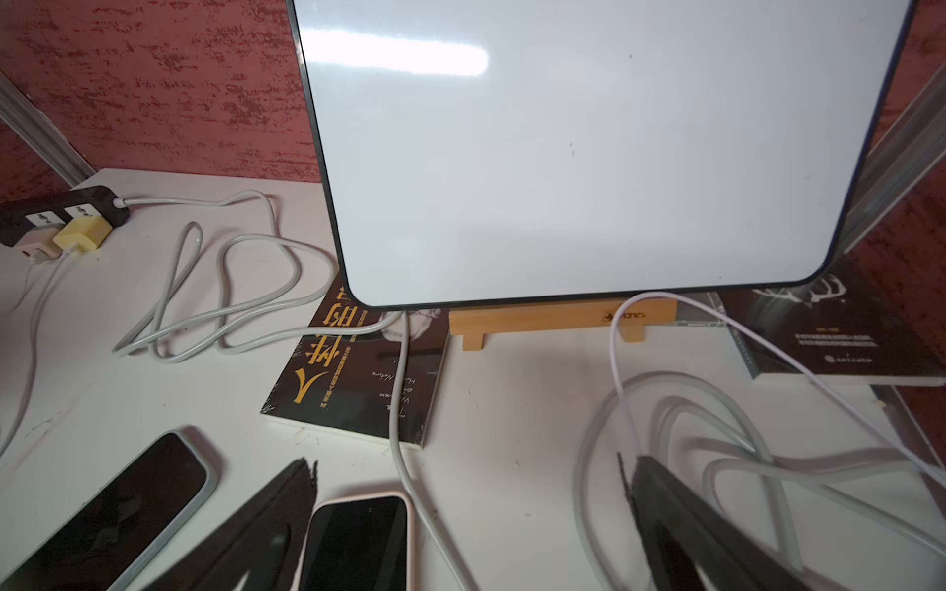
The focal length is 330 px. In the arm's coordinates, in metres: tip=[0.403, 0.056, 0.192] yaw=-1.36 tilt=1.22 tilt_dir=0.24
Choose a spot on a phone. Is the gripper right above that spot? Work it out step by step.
Phone: at (113, 536)
Going straight down, the gripper lands at: (489, 563)
Error right in the image ≈ -0.272 m
Error up in the image ≈ 0.013 m
Image right, in the arm's axes = (cos(yaw), sin(yaw)) = (cos(-1.36), sin(-1.36)) = (0.209, -0.978)
Image up, in the arm's axes = (-sin(yaw), cos(yaw)) = (0.978, 0.209)
Move = error right × image right + error up × image up = -0.272 × (0.209, -0.978) + 0.013 × (0.978, 0.209) = (-0.044, 0.269) m
Goal = tip + move = (0.403, 0.056) + (-0.044, 0.269) = (0.359, 0.325) m
Length of the move = √((-0.044)² + 0.269²) = 0.273 m
Lined up (within 0.02 m)? 0.273 ≥ 0.02, so no
